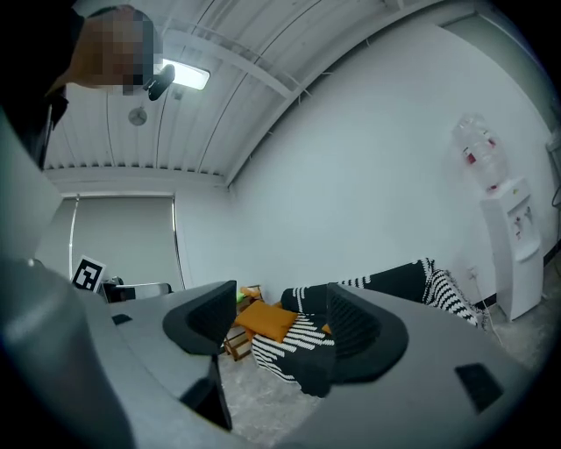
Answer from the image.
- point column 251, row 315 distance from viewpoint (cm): 111.5
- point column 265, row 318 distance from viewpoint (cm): 105.8
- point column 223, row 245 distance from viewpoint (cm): 191.9
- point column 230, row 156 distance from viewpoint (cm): 197.8
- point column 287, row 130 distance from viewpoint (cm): 149.2
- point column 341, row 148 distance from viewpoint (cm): 106.1
